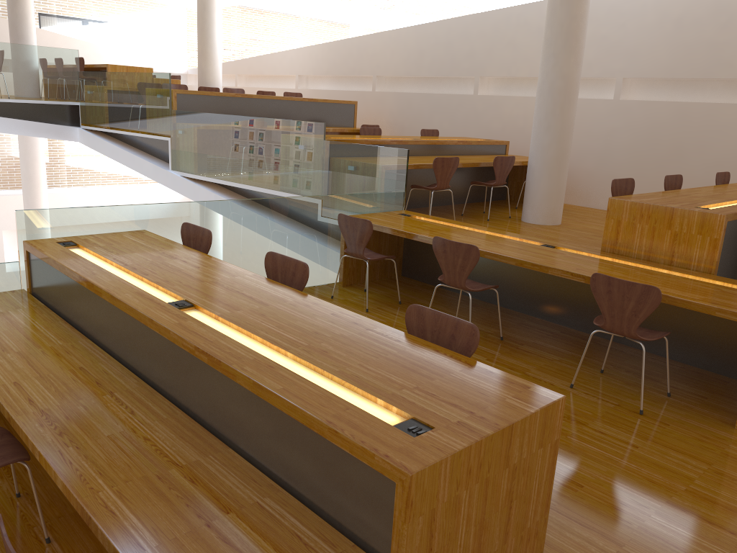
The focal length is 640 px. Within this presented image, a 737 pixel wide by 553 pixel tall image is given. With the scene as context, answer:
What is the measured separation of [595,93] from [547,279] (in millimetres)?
4620

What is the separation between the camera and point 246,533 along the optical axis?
183 cm

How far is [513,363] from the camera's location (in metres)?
3.98

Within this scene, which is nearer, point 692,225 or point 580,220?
point 692,225

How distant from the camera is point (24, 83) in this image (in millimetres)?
9235

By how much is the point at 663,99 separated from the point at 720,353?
15.8 feet

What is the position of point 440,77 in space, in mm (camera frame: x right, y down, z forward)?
(1145, -3182, 10204)

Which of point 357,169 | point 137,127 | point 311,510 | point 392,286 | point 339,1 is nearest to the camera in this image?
point 311,510

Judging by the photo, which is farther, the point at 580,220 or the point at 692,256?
the point at 580,220

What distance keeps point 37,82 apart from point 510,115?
22.6ft

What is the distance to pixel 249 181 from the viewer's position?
7302 mm

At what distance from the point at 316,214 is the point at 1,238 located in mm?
11095

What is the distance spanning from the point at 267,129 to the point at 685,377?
15.9ft

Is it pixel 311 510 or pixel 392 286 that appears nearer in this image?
pixel 311 510

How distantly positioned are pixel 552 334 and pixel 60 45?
42.6 feet

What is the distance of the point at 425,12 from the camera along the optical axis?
1012cm

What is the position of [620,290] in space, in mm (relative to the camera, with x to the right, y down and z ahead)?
(1331, 74, 3369)

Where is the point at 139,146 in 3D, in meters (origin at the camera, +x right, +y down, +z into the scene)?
(-3.32, -1.89, 9.26)

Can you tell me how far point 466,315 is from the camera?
4883 mm

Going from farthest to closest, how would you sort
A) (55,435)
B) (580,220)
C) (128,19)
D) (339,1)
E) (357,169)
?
(128,19) > (339,1) > (580,220) > (357,169) > (55,435)

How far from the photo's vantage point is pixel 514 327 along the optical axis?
4.67 metres

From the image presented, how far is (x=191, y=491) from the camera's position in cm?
201

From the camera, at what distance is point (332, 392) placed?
209 centimetres
